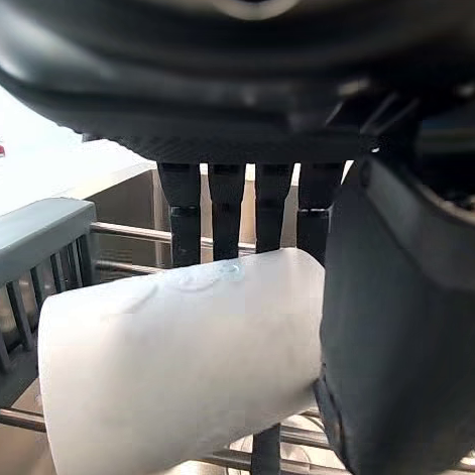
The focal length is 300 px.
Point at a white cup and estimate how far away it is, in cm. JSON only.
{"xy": [171, 364], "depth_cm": 8.4}
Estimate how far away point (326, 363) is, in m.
0.07
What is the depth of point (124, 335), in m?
0.08
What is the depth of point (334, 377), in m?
0.07
